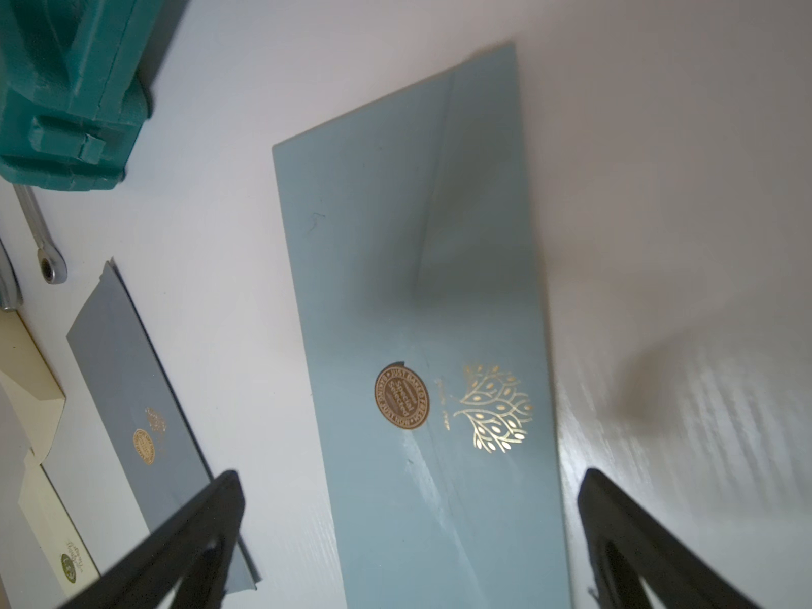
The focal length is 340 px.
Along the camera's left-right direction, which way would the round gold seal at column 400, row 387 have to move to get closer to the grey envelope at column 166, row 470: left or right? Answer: left
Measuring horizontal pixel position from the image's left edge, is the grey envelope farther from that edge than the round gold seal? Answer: no
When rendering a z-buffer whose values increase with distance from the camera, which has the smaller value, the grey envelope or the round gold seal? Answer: the round gold seal
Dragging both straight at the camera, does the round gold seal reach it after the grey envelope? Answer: no
